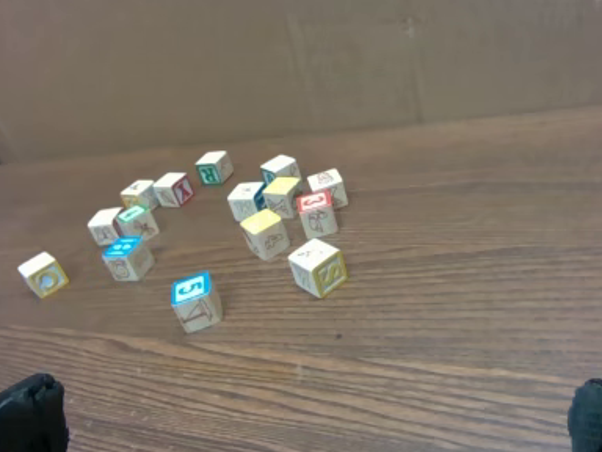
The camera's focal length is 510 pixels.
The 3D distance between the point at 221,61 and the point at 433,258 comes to 0.439 m.
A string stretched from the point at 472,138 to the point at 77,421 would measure 0.460 m.
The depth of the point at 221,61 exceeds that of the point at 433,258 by 0.293 m.
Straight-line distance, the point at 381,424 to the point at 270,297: 0.155 m.
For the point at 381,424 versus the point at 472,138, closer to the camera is the point at 381,424.
